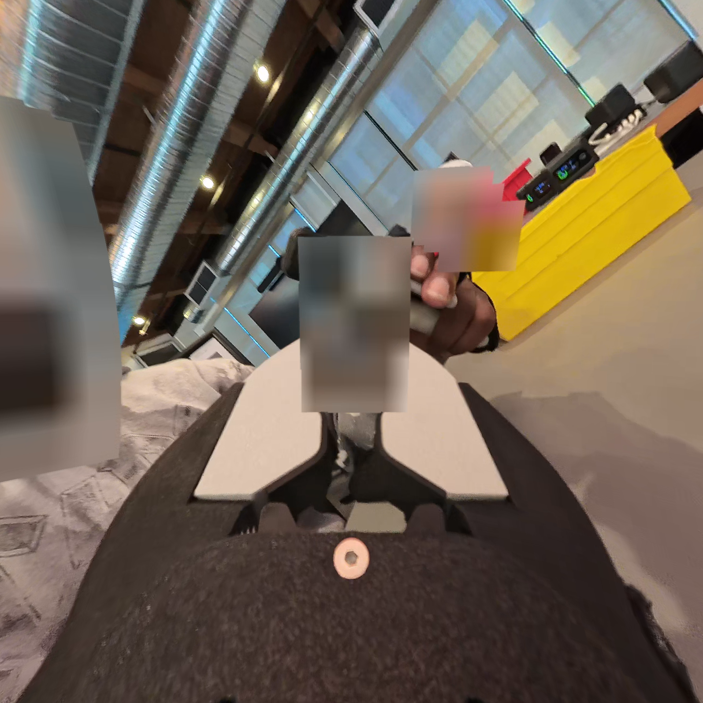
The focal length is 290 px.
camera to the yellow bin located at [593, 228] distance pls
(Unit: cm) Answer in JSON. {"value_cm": 37.7}
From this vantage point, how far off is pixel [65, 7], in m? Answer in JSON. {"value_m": 1.361}
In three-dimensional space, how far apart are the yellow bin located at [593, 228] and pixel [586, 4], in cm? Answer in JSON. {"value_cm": 428.6}
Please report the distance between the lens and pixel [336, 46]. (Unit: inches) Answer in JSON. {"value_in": 118.2}
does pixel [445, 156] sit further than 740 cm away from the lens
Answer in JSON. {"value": false}
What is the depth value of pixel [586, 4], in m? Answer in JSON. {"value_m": 2.734}
